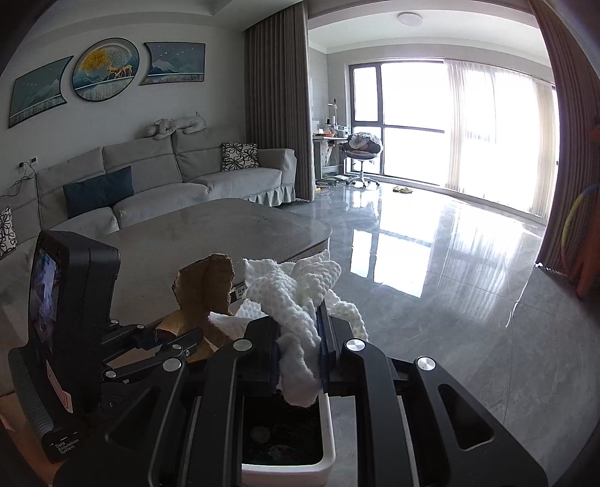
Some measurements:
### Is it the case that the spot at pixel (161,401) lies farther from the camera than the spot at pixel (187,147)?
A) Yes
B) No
B)

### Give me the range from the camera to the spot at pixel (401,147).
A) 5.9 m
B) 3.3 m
B)

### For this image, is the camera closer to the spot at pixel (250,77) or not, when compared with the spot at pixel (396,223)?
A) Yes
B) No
B)

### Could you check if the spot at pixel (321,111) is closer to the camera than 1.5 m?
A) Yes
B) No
B)

